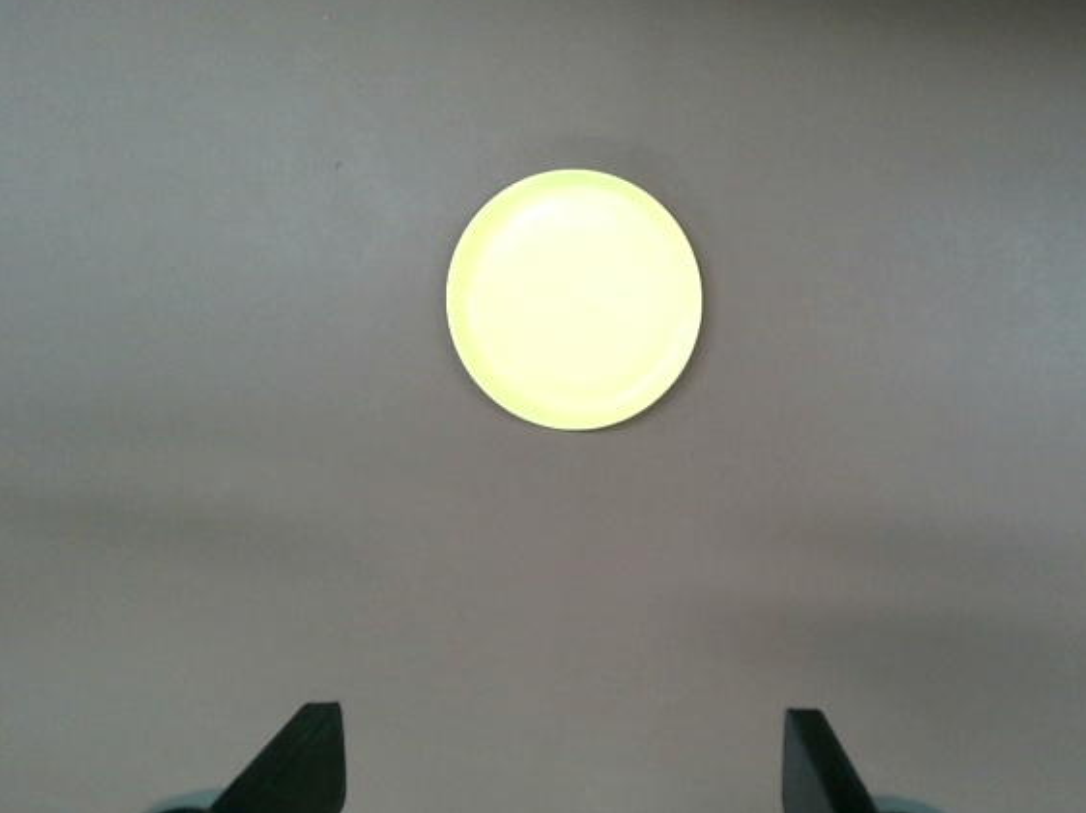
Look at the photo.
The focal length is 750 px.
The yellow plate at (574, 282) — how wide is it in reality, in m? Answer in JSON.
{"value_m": 0.186}

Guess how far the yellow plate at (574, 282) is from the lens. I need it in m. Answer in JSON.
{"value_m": 0.554}

